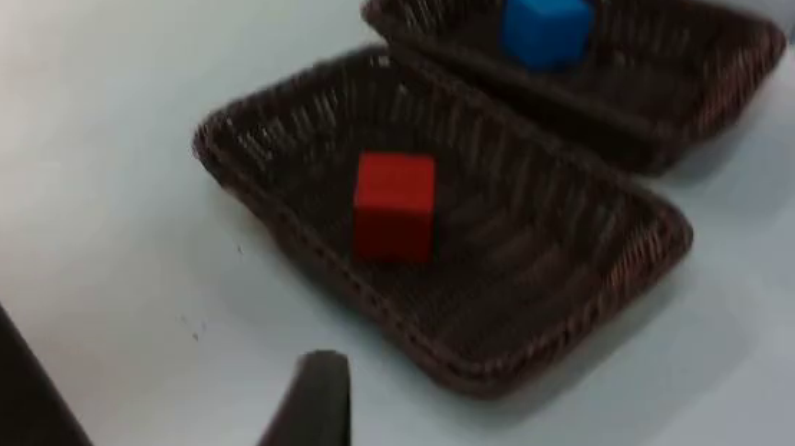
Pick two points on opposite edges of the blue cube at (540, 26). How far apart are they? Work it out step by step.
Physical span ≈ 7.0 cm
Endpoints: (502, 26), (591, 26)
Span in the image = 591 - 502 = 89 px
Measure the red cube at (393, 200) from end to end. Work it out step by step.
Physical span ≈ 7.0 cm
Endpoints: (391, 262), (396, 153)
Span in the image = √((396 - 391)² + (262 - 153)²) = 109 px
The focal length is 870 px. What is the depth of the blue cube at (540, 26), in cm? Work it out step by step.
Depth = focal length × physical span / span in the image = 870 × 7.0 / 89 = 68.4 cm
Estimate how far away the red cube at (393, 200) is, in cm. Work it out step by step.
Depth = focal length × physical span / span in the image = 870 × 7.0 / 109 = 55.9 cm
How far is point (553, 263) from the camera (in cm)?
55.7
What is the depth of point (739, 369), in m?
0.51
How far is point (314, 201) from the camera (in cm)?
60.6
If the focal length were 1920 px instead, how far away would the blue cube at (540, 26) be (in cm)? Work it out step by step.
Depth = focal length × physical span / span in the image = 1920 × 7.0 / 89 = 151.0 cm
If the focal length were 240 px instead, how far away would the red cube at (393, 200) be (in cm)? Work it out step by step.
Depth = focal length × physical span / span in the image = 240 × 7.0 / 109 = 15.4 cm
